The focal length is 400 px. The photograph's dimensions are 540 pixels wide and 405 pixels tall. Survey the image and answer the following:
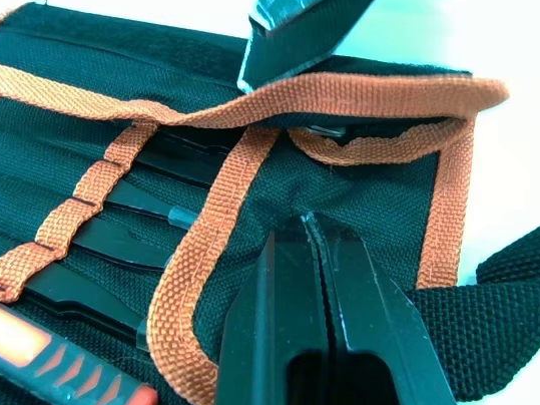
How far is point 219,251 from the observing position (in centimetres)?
9.6

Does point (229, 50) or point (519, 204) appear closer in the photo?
point (519, 204)

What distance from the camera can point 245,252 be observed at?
0.315 ft

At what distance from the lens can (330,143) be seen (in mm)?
111

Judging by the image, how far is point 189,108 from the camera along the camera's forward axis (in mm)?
116

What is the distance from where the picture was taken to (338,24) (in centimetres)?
9.7

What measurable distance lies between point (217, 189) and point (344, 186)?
0.112 ft

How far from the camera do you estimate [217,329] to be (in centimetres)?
8.2

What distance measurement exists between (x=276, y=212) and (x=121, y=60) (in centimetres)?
7.4

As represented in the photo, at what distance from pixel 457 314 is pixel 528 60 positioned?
11.1 cm

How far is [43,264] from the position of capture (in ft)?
0.31

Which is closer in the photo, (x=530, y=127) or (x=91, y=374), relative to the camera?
(x=91, y=374)

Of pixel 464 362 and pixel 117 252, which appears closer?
pixel 464 362

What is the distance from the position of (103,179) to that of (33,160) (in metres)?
0.03

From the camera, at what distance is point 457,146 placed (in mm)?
112

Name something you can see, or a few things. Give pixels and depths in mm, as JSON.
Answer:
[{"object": "strap", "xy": [525, 290], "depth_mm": 80}]

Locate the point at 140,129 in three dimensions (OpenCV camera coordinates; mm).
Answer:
(-39, -22, 119)

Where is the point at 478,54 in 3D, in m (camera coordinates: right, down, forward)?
(0.079, -0.056, 0.145)
